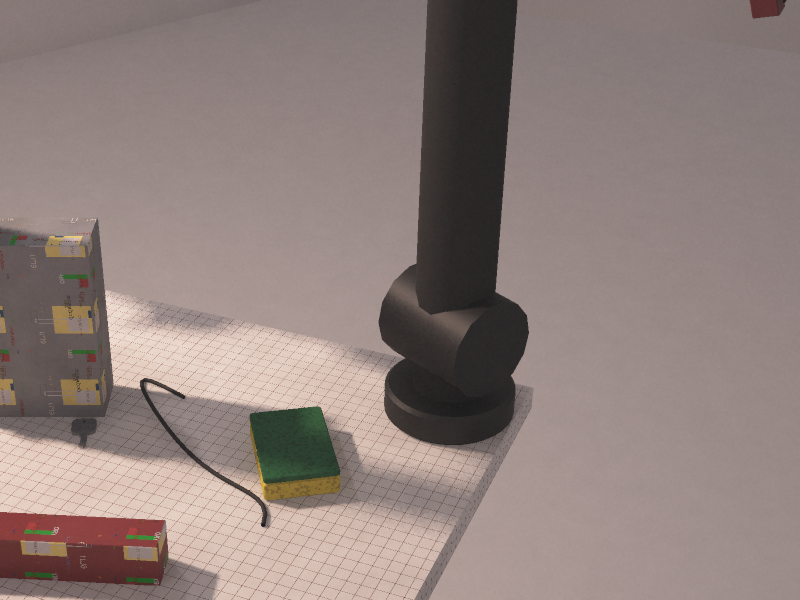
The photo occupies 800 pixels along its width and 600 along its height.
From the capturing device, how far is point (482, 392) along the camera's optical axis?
1341 millimetres

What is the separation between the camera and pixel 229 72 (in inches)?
192.93

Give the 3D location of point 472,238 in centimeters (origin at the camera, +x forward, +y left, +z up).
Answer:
(126.7, -7.0, 5.9)

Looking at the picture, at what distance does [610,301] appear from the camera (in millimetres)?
3469

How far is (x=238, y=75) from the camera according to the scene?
4.875 meters

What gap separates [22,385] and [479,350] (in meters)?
0.471

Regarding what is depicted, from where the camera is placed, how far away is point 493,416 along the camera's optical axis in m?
1.350

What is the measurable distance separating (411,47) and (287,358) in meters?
3.866

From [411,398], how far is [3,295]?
42.2cm

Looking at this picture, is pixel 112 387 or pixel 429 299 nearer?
pixel 429 299

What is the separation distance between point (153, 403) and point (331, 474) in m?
0.247

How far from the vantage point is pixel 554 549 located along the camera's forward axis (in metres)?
2.596

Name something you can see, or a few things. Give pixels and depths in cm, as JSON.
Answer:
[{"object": "sponge", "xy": [294, 453], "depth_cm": 128.9}]

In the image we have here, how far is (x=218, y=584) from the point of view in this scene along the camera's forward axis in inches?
45.79

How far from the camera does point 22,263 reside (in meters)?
1.287

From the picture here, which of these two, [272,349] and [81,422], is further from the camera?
[272,349]

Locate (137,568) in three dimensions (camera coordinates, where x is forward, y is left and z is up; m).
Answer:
(1.149, 0.228, -0.234)

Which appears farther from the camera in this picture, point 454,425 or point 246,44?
point 246,44
